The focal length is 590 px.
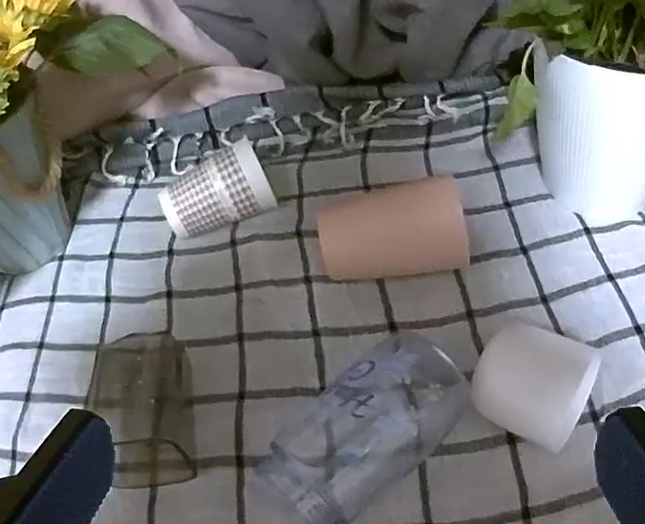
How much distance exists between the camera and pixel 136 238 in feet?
1.78

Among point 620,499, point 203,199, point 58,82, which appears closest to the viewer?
point 620,499

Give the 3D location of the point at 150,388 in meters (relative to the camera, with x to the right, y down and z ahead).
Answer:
(-0.109, 0.080, 0.356)

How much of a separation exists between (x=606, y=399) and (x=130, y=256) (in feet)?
1.37

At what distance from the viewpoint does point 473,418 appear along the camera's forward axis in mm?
365

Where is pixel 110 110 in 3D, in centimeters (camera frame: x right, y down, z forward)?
(-23.4, -16.4, 60.1)

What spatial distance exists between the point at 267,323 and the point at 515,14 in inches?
11.37

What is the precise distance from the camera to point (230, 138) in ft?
1.94

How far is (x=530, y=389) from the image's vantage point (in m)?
0.31

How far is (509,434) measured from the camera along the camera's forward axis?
1.157 feet

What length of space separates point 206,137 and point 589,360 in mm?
440

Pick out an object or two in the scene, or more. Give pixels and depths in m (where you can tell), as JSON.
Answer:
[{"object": "white cup", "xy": [536, 386], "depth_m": 0.312}, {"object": "sunflower vase", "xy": [6, 199], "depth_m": 0.466}, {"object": "pink cup", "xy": [394, 225], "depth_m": 0.424}, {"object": "smoky square glass", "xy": [145, 408]}, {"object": "clear printed glass", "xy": [368, 432]}, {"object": "checked paper cup", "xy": [215, 189], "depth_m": 0.494}]

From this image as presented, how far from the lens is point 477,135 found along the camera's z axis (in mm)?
572

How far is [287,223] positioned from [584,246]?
0.26m

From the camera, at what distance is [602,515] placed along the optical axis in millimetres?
300

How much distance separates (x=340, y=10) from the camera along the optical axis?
528 millimetres

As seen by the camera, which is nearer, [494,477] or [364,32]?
[494,477]

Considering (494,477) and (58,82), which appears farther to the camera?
(58,82)
